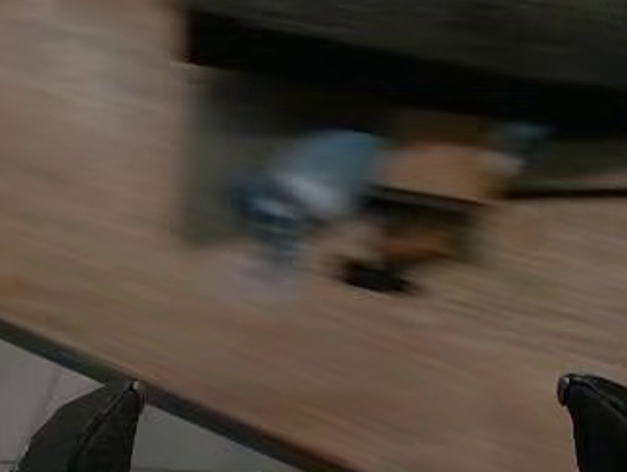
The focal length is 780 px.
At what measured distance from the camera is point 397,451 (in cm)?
19.0

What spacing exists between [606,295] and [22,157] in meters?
0.190

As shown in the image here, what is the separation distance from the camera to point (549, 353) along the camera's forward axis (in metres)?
0.213

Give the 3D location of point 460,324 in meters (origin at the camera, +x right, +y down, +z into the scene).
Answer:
(0.041, 0.025, 0.219)

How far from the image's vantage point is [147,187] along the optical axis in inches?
9.87

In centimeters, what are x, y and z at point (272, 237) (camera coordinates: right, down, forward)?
(-1.3, 0.1, 23.8)

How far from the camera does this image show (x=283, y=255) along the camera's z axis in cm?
23.4

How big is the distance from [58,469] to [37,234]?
16.7 centimetres

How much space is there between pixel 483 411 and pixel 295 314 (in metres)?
0.057

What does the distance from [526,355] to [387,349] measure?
0.124 ft

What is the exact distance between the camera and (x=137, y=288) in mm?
222

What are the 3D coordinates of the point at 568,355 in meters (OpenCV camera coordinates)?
(0.069, 0.032, 0.212)

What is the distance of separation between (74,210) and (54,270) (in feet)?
0.084

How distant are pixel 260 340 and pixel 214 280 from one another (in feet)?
0.082

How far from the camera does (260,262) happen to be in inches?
9.10

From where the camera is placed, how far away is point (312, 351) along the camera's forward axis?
0.211m

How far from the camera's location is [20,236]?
0.763 ft

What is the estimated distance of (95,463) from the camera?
0.280 ft
